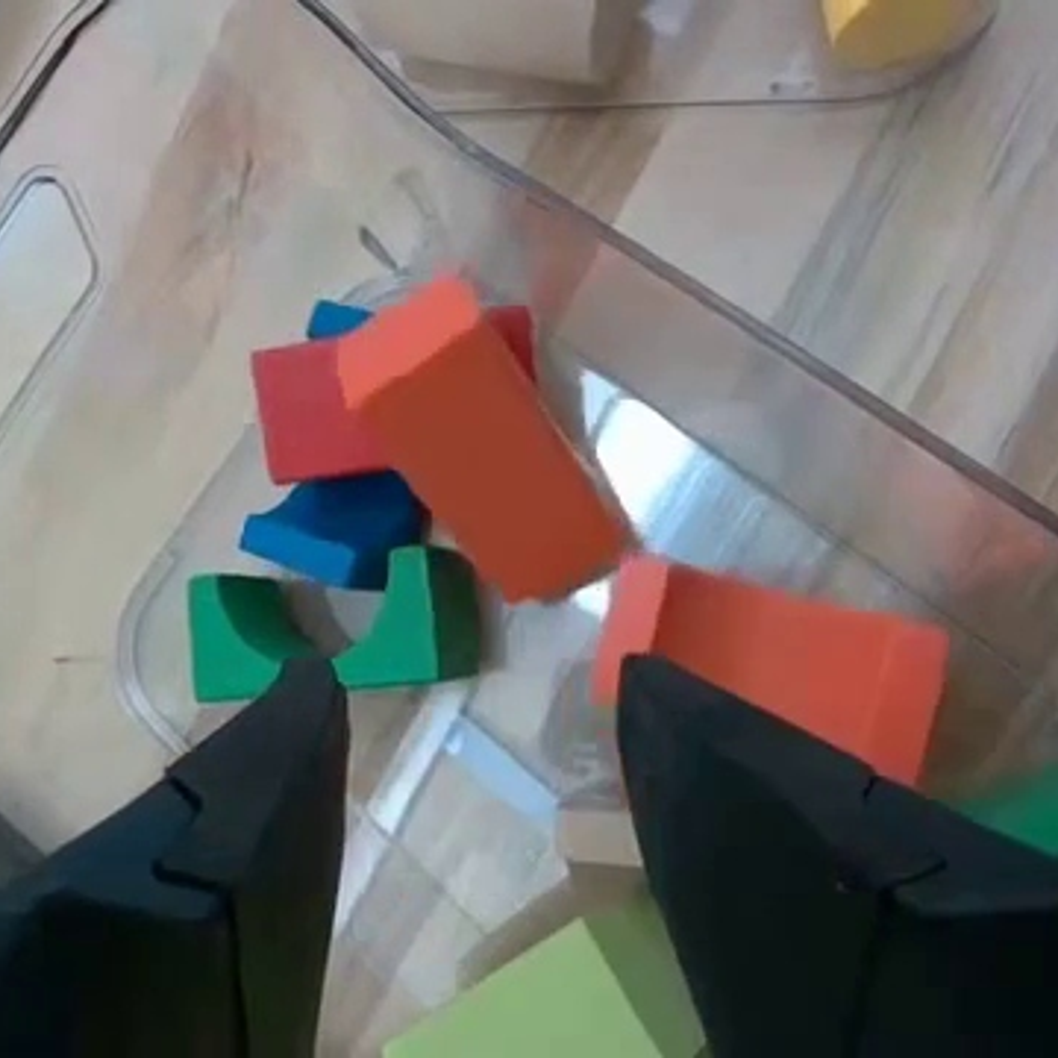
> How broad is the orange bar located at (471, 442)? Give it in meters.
Close to 0.031 meters.
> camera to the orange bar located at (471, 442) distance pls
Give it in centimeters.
The camera is 19.7 centimeters from the orange bar located at (471, 442).
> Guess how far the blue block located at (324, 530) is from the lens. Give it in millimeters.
It's roughly 214 millimeters from the lens.
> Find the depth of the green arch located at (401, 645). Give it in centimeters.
Roughly 20.9 centimeters.
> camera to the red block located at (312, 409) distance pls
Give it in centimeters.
21.0 centimeters.
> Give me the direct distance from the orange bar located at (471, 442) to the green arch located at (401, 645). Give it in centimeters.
Somewhere around 4.7 centimeters.
